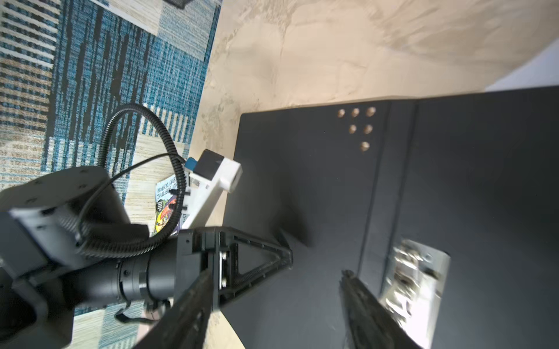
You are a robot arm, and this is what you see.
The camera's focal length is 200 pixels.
Guess how far the colourful paperback book at x=166, y=205 is from the lens. Give it in meters.
0.487 meters
Estimate how far from the lens the spot at pixel x=484, y=19 is. Give it in meters.
0.136 meters
Tell me: the spot at pixel x=486, y=133 or the spot at pixel x=308, y=69, which is nearer the camera?
the spot at pixel x=486, y=133
I'm trying to tell which is farther from the camera, the spot at pixel x=273, y=118 or the spot at pixel x=316, y=136.
the spot at pixel x=273, y=118
